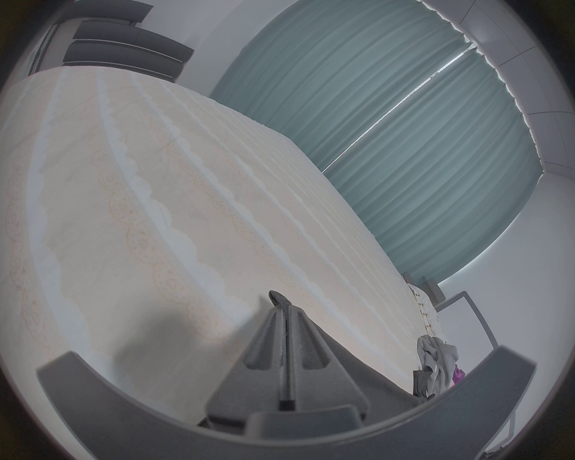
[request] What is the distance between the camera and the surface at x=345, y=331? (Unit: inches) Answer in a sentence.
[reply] The depth is 6.1 inches.
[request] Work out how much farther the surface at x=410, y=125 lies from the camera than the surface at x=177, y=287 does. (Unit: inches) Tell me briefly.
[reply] Approximately 33.3 inches.
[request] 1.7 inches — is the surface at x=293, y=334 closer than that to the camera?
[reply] no
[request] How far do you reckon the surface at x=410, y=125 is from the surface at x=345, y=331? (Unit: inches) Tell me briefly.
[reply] Straight line: 62.1 inches.
